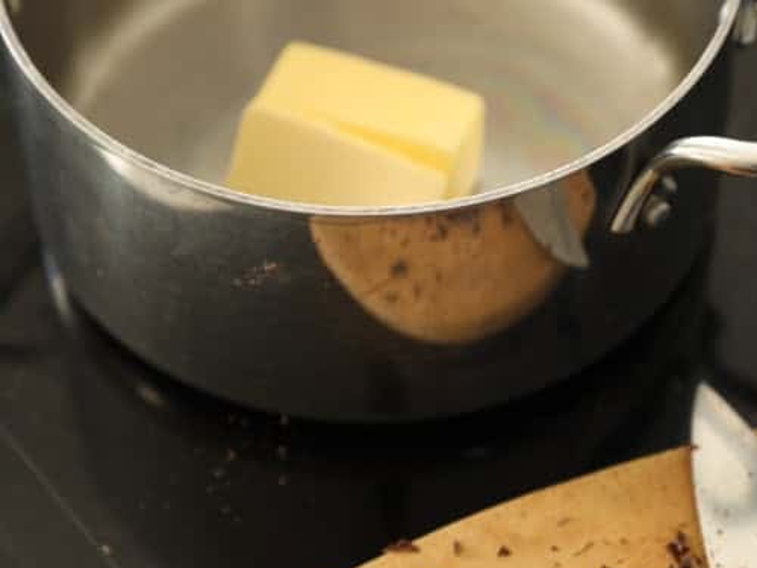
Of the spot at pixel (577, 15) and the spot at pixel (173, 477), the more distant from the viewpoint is the spot at pixel (577, 15).
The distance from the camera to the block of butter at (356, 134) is 81.3 cm.
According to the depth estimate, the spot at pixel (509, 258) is 73.1 cm from the camera.
